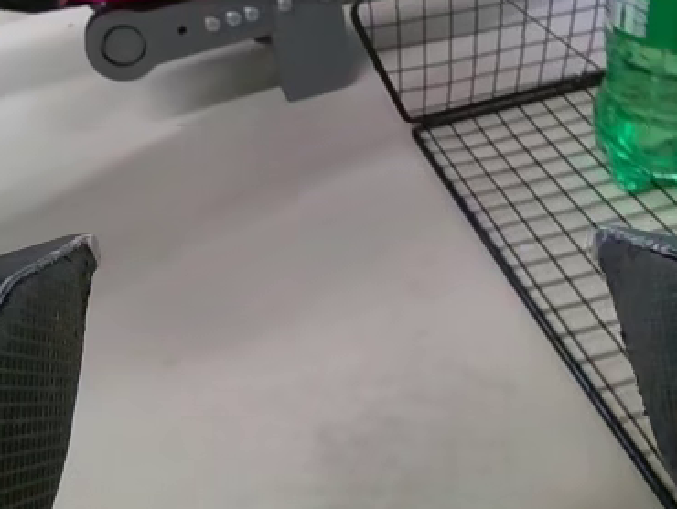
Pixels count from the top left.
[request] How far is point (623, 152) from me, looking through this camera?
[reply] 32.1 centimeters.
[request] Depth ordering question: point (412, 169) in front of point (432, 508) relative to the camera?
[reply] Nope.
[request] How far does the camera sit from point (286, 90)?
[reply] 41.2 centimeters.
[request] point (613, 453) further from lens than point (352, 248)
[reply] Nope.
[request] is point (575, 204) closer than 20 centimeters to the camera
[reply] Nope.
